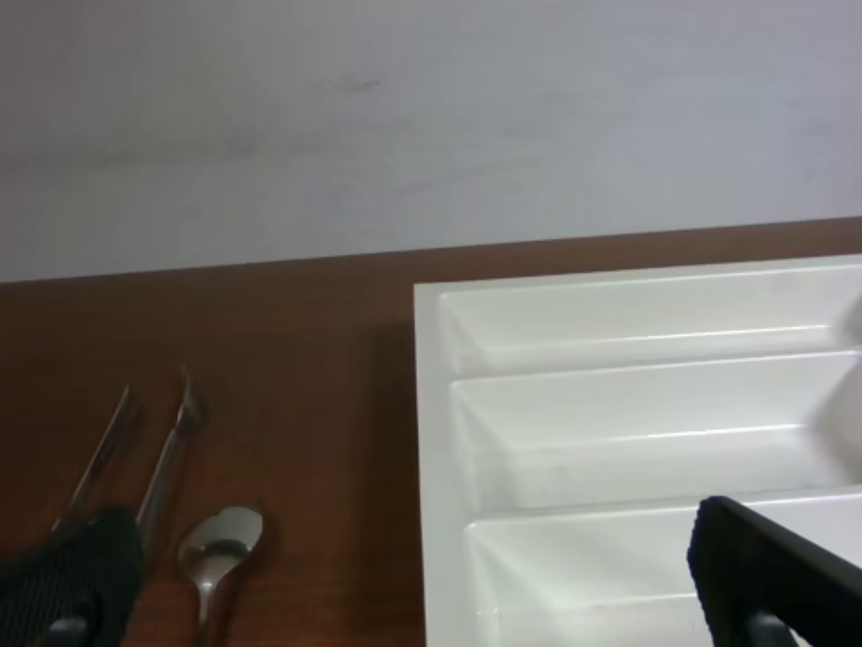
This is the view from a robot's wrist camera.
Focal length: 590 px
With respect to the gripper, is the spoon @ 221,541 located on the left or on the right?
Relative to the gripper, the spoon @ 221,541 is on the left.
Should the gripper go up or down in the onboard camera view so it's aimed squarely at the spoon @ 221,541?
To aim directly at the spoon @ 221,541, the end effector must shift, in its own camera frame, down.
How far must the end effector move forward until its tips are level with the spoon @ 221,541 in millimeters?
Along the tool axis, the spoon @ 221,541 sits beyond the tool tip by 153 millimetres.
